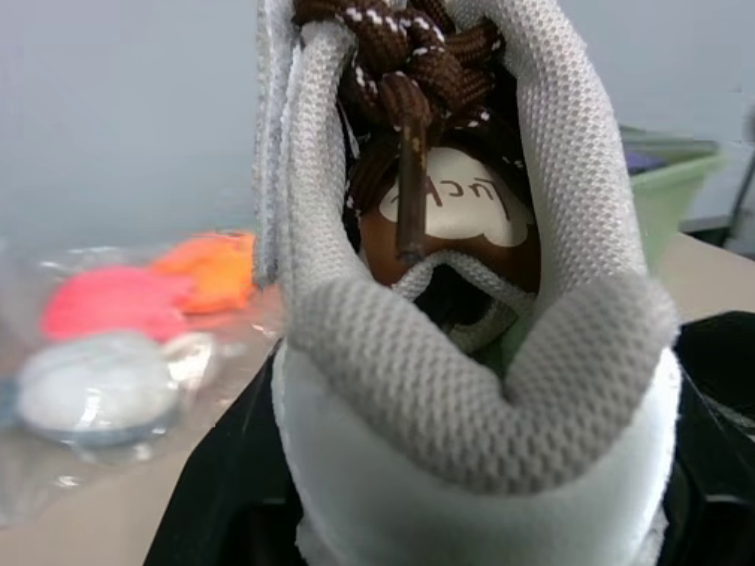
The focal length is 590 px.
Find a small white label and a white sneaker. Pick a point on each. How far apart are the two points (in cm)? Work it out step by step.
Small white label: at (471, 203), depth ≈ 7.7 cm
White sneaker: at (464, 490), depth ≈ 5.8 cm
Gap in the image plane ≈ 3.2 cm
Depth gap = 7.7 - 5.8 = 1.9 cm
Straight-line distance = √(gap in the image plane² + depth gap²) = √(3.2² + 1.9²) = 3.7 cm
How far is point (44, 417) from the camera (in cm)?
32.8
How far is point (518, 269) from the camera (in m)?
0.077
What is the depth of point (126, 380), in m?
0.338
